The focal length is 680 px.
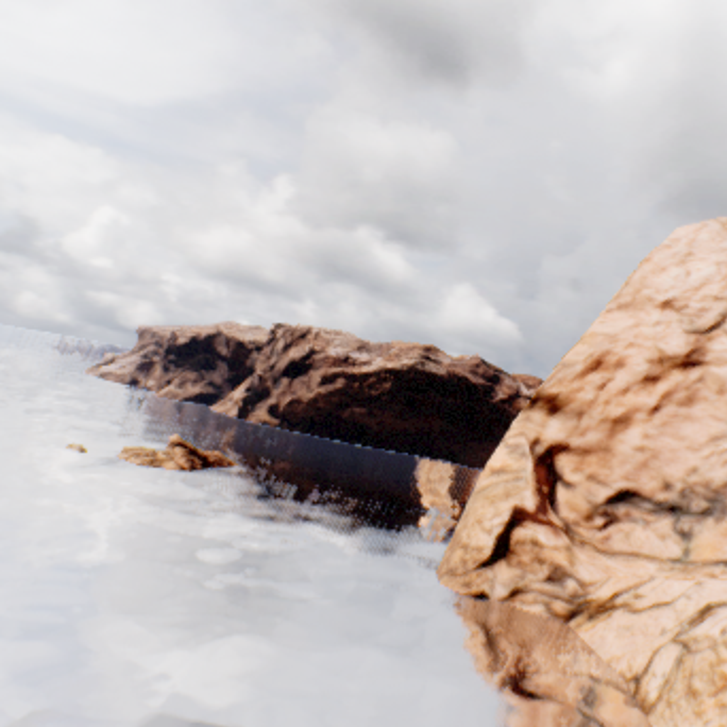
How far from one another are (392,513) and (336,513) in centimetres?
540

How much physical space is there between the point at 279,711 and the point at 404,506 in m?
36.5

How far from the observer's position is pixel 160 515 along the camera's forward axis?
4232 cm

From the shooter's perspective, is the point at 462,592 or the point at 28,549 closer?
the point at 28,549

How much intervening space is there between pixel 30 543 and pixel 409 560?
63.7 ft

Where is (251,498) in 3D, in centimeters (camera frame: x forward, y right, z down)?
(5125, -753, 921)

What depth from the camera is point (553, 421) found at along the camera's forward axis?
153 ft

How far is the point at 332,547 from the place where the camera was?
4145 centimetres

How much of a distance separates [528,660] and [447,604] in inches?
236

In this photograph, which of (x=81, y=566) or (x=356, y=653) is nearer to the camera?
(x=356, y=653)

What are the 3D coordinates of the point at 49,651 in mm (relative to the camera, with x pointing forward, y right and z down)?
(23606, -9426, 8628)

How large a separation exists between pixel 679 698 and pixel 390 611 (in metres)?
12.5

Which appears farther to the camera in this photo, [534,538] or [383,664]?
[534,538]

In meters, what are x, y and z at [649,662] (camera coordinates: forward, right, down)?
(27.41, 11.36, 11.53)

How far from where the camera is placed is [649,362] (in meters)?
46.1

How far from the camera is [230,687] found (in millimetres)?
22959

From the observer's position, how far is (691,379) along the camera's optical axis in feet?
145

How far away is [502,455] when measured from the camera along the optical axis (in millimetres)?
45735

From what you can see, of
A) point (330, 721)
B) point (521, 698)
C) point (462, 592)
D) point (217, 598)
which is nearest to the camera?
point (330, 721)

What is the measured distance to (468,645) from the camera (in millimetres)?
29613

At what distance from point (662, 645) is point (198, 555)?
21483 mm

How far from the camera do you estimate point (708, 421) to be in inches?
1659

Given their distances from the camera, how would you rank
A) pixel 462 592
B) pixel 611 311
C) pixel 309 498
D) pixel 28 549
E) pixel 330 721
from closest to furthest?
1. pixel 330 721
2. pixel 28 549
3. pixel 462 592
4. pixel 611 311
5. pixel 309 498
